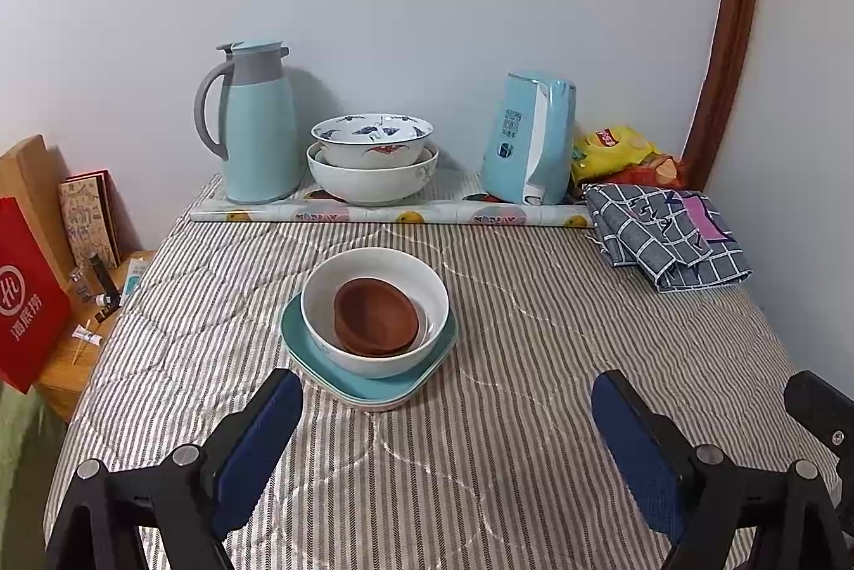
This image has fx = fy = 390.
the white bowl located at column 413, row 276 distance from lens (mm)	350
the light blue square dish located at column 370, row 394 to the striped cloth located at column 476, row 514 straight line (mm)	127
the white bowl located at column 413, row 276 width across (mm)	121
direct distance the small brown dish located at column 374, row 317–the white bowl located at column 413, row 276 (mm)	53
